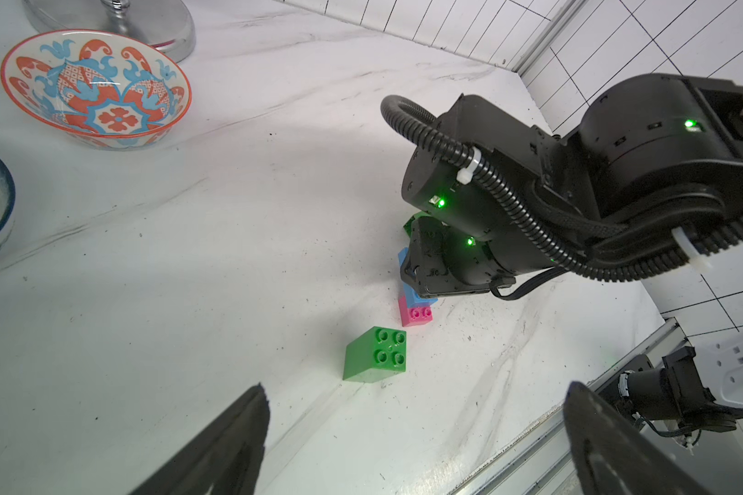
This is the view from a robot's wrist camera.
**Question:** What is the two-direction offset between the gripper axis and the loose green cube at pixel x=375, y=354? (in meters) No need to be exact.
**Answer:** Left: 0.02 m, then down: 0.12 m.

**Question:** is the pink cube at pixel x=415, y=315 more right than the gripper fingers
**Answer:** Yes.

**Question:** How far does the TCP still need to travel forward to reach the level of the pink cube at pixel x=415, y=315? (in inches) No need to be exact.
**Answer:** 8 in.

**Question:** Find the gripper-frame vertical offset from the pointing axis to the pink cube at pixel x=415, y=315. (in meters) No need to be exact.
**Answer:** Down: 0.16 m.

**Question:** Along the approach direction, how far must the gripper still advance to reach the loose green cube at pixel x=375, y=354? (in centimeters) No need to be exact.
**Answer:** 12 cm.

